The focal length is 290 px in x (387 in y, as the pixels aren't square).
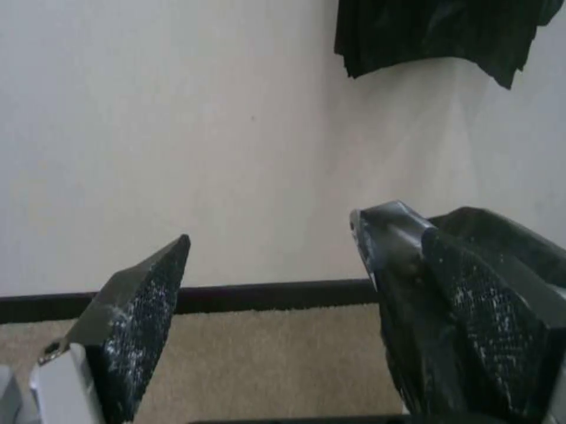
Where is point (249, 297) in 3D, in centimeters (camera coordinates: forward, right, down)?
(63.5, -7.3, 13.7)

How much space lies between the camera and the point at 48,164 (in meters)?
0.500

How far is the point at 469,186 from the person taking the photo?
0.567 m

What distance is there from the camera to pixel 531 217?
0.608 meters

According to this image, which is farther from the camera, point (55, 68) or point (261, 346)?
point (261, 346)

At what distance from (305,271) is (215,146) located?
0.278m

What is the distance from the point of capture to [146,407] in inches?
19.70

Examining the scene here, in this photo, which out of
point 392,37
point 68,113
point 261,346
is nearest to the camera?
point 392,37

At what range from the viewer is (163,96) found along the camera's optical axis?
46.0cm

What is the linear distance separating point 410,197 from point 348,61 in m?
0.268

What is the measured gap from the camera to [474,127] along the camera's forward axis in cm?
51.3

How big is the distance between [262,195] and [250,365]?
24.8 cm

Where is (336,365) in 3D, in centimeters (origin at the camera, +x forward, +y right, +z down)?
(55.8, 10.5, 22.0)

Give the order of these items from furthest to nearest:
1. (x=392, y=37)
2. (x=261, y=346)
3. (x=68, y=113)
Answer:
(x=261, y=346) → (x=68, y=113) → (x=392, y=37)

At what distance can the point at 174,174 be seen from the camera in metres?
0.520

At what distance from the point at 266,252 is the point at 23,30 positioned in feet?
1.531

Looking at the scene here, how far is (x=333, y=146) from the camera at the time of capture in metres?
0.515

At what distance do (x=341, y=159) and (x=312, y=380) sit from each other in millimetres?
313

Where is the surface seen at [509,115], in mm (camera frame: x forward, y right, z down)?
(507, 403, -133)

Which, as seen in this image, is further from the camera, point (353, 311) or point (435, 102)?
point (353, 311)

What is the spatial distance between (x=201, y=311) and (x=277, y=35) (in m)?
0.451

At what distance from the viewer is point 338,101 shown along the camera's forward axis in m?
0.481

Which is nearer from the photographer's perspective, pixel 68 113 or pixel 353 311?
pixel 68 113
